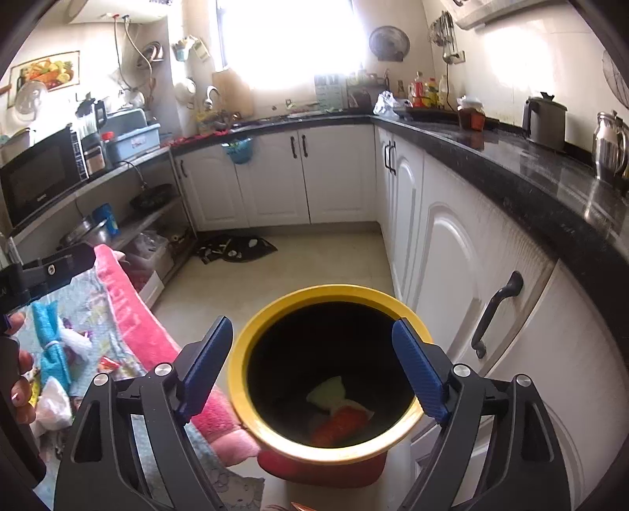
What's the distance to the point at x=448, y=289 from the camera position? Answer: around 35.8 cm
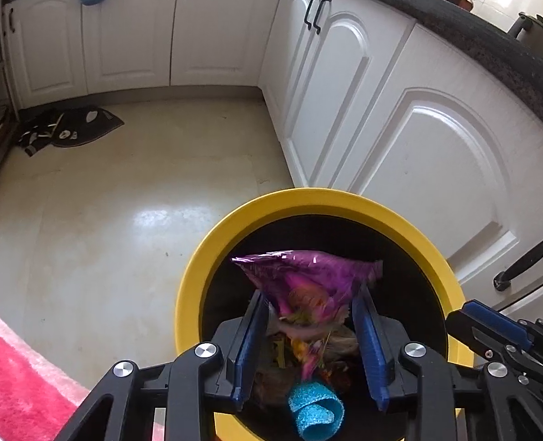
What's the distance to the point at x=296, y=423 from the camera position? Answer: around 22.1 cm
